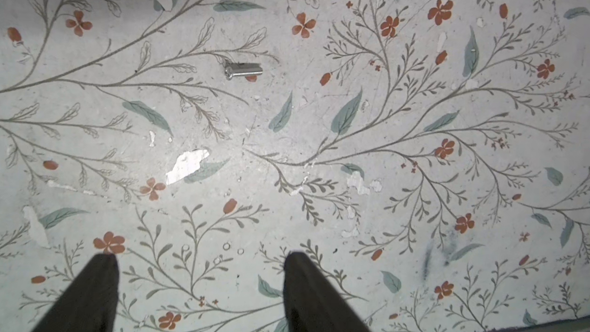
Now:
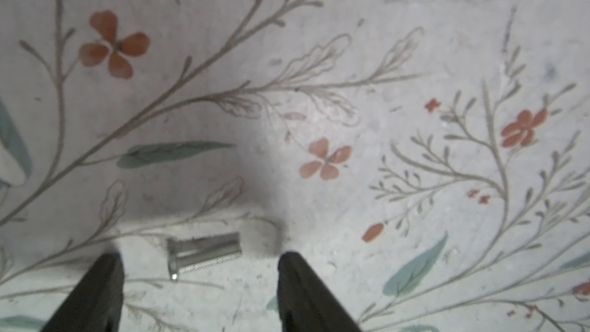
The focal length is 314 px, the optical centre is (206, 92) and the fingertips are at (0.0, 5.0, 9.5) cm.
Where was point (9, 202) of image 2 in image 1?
[160, 20]
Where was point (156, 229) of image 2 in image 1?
[222, 52]
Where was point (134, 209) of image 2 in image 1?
[215, 36]
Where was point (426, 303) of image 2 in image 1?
[354, 144]
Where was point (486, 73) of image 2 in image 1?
out of view
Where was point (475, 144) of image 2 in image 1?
[369, 31]
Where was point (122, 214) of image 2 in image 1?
[209, 38]
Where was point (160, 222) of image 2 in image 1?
[225, 48]
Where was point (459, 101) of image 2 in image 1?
[360, 4]
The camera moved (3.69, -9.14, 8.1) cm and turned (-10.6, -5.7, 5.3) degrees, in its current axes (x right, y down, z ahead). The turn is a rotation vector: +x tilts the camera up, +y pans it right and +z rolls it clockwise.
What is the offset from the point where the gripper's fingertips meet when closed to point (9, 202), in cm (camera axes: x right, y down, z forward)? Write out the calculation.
Match in image 1: (160, 20)
Lens distortion: small
Corrected for the turn = (160, 20) rotated by (10.6, 5.7, -5.3) degrees = (180, -40)
Shift in y = -40 - 202 = -242 px
Pixels from centre = -40 - 92 = -132 px
Depth = (focal length · move down - pixels from centre · move ahead) / shift = (314 · (-9.14) - (-132) · 8.1) / (-242) = (-2869.96 - (-1069.2)) / (-242) = -1800.76 / (-242) = 7.4 cm
Right of the camera ≈ -4.7 cm
Down from the camera ≈ 2.4 cm
Offset = (right, down, depth) - fingertips = (-4.7, 2.4, 7.4) - (0.0, 5.0, 9.5) = (-4.7, -2.6, -2.1) cm
If I closed now, would that point be between the fingertips? no
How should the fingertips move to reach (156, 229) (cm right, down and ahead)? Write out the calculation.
Match in image 1: (222, 52)
Lens distortion: small
Corrected for the turn = (222, 52) rotated by (10.6, 5.7, -5.3) degrees = (248, -13)
Shift in y = -13 - 229 = -242 px
Pixels from centre = -13 - 92 = -105 px
Depth = (focal length · move down - pixels from centre · move ahead) / shift = (314 · (-9.14) - (-105) · 8.1) / (-242) = (-2869.96 - (-850.5)) / (-242) = -2019.46 / (-242) = 8.3 cm
Right of the camera ≈ -1.3 cm
Down from the camera ≈ 3.4 cm
Offset = (right, down, depth) - fingertips = (-1.3, 3.4, 8.3) - (0.0, 5.0, 9.5) = (-1.3, -1.6, -1.2) cm
If I closed now, would that point be between the fingertips? no
